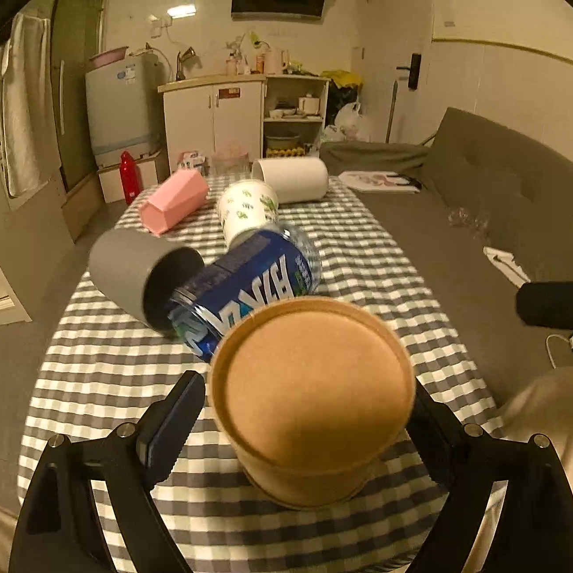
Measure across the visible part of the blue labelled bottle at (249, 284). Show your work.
True size: about 12.3 cm
Edge pixels: (177, 333), (312, 243)
Size in pixels = sqrt((312 - 177)^2 + (333 - 243)^2) = 162 px
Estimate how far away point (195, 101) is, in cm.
137.7
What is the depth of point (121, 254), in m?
0.178
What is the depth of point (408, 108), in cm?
123.1
